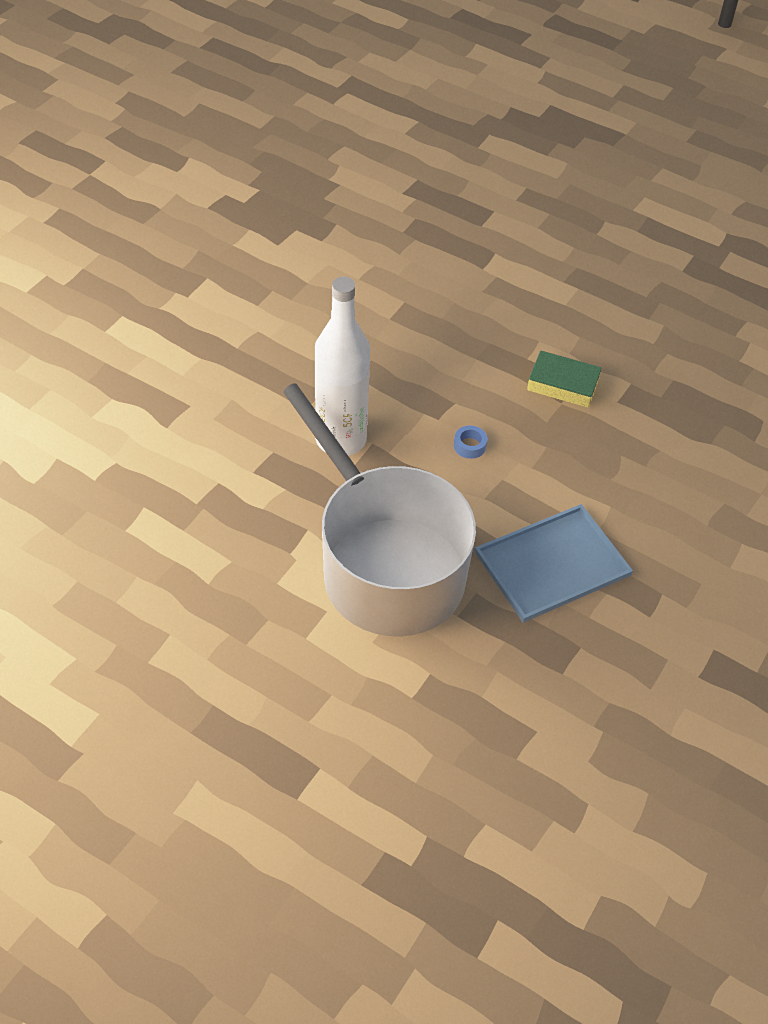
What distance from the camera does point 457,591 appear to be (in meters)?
1.67

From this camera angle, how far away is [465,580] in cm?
169.6

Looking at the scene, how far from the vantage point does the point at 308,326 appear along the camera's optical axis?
2.04 m

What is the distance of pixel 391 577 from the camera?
1741mm

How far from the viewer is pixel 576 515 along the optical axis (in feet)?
5.97

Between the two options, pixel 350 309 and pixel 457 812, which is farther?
pixel 350 309

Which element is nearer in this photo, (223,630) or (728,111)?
(223,630)

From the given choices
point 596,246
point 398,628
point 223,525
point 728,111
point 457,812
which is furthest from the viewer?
point 728,111

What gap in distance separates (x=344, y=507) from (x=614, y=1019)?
72.0 cm

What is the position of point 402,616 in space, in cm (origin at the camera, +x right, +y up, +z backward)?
(2.4, -13.5, -164.8)

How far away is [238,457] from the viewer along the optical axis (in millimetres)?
1867

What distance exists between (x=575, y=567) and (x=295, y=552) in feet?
1.27

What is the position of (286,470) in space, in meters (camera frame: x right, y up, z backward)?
(-0.142, 0.060, -1.855)

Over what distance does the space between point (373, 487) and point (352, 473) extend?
0.05 m

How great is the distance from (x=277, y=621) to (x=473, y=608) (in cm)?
26.3

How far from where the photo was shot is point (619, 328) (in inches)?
81.21

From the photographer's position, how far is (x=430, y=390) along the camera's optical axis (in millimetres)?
1963
